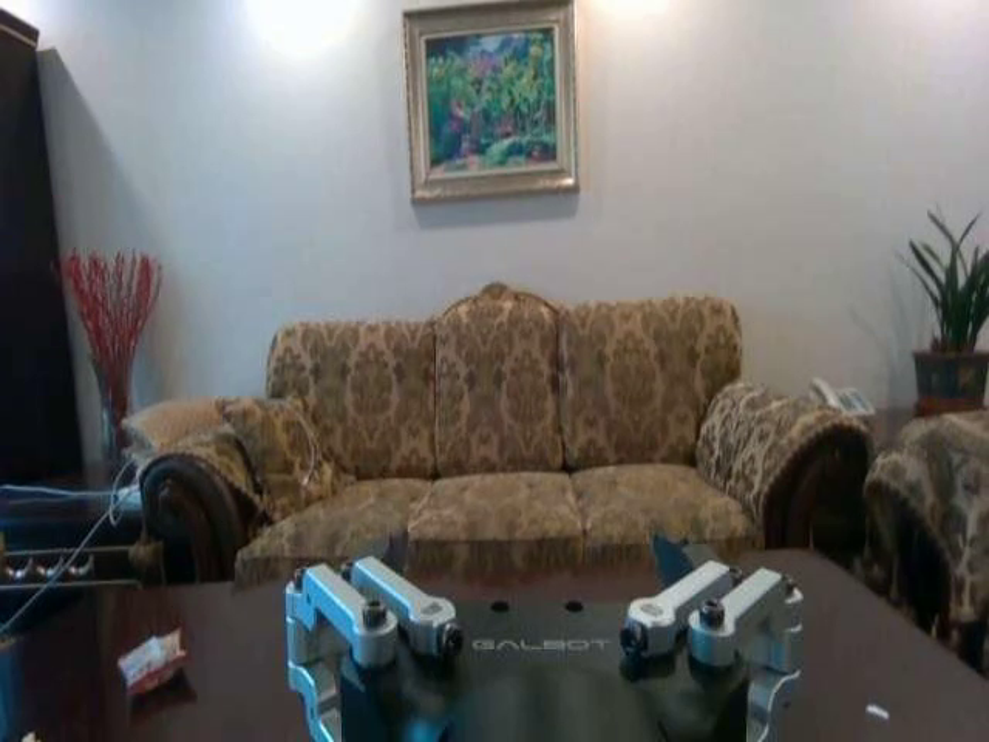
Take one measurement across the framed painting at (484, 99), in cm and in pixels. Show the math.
True size ≈ 77.0 cm
Edge pixels: (409, 104), (575, 95)
Size in pixels = √((575 - 409)² + (104 - 95)²) = 166 px
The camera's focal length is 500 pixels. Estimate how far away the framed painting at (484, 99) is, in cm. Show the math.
Distance from the camera = focal length · true size / size in pixels = 500 · 77.0 / 166 = 231.9 cm
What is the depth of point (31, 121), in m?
2.360
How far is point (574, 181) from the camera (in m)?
2.303
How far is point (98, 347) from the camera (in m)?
2.310
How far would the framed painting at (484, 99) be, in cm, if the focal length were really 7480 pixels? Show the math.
Distance from the camera = focal length · true size / size in pixels = 7480 · 77.0 / 166 = 3469.6 cm
